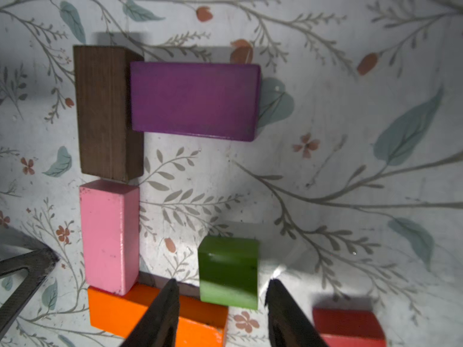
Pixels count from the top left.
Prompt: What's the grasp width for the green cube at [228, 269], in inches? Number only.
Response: 1.2

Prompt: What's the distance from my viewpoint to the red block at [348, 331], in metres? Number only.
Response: 0.094

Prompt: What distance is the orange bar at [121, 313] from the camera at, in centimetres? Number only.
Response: 12.4

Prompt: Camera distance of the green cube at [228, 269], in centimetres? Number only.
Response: 9.9

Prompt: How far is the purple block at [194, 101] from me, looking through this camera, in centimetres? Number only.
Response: 8.7

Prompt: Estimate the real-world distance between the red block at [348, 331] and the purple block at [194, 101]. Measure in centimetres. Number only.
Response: 12.2

